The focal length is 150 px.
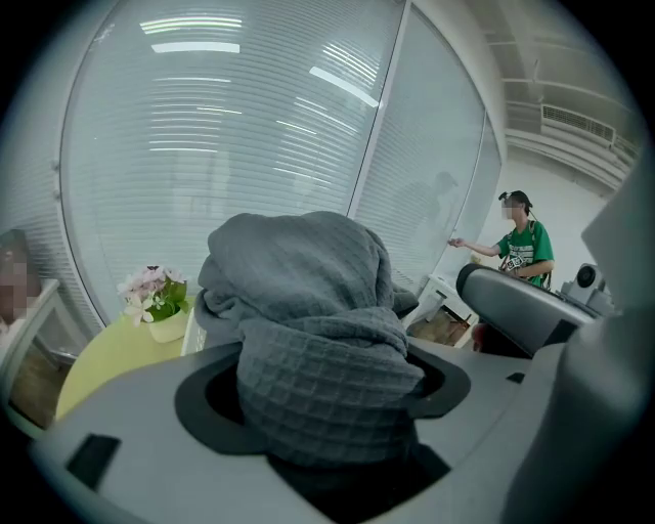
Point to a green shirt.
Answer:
(522, 252)

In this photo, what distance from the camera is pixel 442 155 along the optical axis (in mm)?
621

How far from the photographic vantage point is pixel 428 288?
3.953ft

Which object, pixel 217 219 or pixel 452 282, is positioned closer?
pixel 217 219

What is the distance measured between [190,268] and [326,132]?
631 millimetres

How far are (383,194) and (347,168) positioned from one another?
0.204 m

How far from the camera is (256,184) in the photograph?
40.4 cm

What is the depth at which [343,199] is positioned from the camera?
0.549m

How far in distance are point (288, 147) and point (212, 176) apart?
9.12 inches

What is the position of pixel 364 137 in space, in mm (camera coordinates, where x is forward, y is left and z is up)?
(454, -137, 455)

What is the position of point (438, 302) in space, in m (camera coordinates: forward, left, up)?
(1.746, -1.475, -0.502)

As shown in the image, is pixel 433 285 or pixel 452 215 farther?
pixel 433 285

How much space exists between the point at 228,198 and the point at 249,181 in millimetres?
77

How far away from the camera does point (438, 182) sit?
2.320 ft

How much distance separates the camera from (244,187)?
39.3cm

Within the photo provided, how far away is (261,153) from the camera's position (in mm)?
364

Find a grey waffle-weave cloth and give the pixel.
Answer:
(306,306)

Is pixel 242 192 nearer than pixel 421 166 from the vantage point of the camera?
Yes

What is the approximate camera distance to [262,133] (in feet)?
1.103
